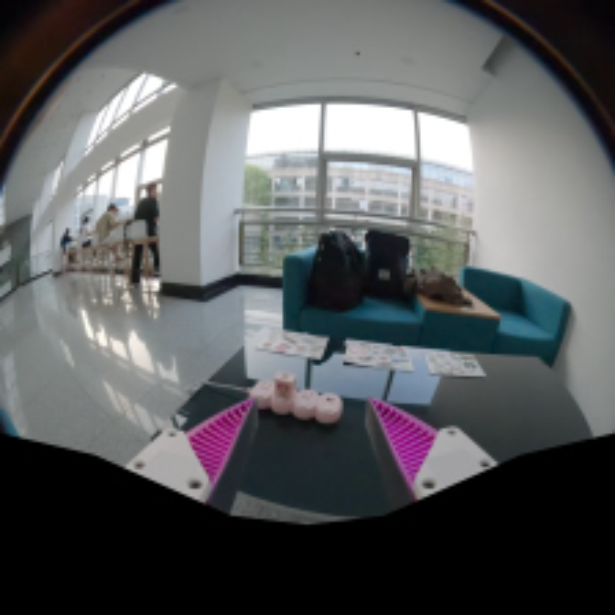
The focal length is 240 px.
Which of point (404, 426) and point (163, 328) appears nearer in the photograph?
point (404, 426)

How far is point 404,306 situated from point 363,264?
336mm

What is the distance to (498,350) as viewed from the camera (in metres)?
0.958

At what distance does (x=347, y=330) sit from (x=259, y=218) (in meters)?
2.617

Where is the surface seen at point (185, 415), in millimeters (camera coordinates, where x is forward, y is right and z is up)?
(419, -258, -230)

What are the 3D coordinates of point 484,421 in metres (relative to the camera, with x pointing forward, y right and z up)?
(0.394, 0.415, -0.270)

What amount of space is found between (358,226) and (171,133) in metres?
2.905

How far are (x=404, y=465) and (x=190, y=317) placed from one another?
2.454 m

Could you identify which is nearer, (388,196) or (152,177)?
(388,196)

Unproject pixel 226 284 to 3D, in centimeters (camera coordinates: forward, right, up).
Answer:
(308.9, -109.3, 30.3)

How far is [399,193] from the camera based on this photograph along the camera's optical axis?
2664 mm

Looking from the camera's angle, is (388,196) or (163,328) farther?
(388,196)

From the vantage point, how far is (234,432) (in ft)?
0.359

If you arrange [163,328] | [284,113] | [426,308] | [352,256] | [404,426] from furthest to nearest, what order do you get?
1. [284,113]
2. [163,328]
3. [352,256]
4. [426,308]
5. [404,426]

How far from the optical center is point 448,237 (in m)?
2.575

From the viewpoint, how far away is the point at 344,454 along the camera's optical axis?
1.199 ft

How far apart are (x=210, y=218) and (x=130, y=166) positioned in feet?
12.482

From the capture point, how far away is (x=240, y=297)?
2.848m

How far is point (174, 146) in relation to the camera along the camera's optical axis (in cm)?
219.7

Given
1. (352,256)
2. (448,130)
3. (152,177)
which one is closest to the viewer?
(352,256)

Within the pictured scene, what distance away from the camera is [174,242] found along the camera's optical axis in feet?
8.494

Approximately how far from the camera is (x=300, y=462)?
1.138 ft

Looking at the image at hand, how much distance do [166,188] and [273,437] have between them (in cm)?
319.3
